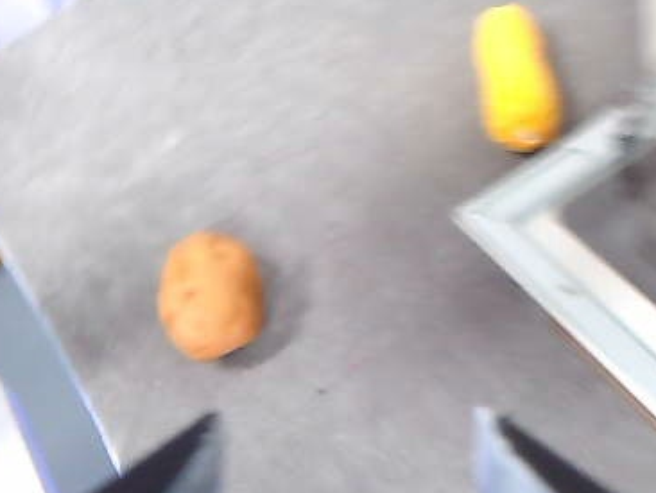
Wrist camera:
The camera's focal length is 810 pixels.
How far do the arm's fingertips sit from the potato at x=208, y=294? 14.1 in
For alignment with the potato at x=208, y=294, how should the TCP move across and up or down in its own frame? 3.6 in to the left and 4.4 in down
